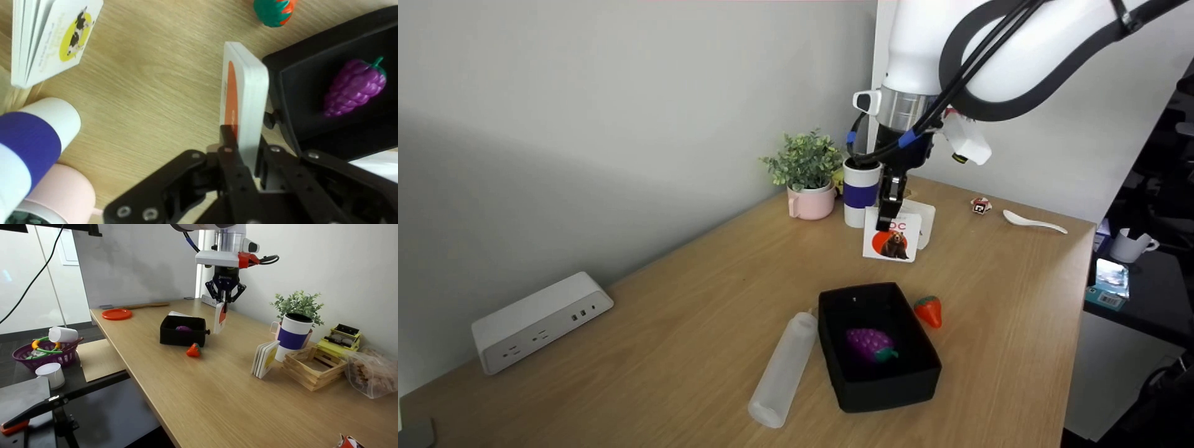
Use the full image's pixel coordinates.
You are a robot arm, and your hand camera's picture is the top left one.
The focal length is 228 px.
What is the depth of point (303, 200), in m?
0.082
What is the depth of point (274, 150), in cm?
12.7
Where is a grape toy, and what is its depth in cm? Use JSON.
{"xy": [354, 88], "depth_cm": 25.4}
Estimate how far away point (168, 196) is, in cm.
9.5
